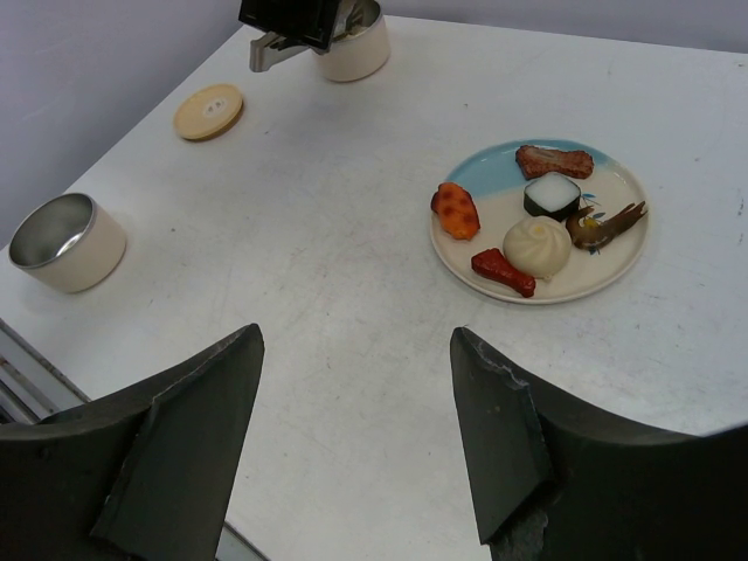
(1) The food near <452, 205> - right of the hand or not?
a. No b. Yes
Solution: b
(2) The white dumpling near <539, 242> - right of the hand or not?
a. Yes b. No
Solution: a
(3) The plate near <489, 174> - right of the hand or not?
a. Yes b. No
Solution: a
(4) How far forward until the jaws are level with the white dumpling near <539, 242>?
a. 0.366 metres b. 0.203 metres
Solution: b
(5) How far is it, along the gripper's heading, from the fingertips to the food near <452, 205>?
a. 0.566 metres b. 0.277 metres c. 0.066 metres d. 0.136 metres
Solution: b
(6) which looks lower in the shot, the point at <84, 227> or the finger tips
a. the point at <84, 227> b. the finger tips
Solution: b
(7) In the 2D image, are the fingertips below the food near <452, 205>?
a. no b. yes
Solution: b
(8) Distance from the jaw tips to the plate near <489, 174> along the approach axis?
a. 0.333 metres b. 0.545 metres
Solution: a
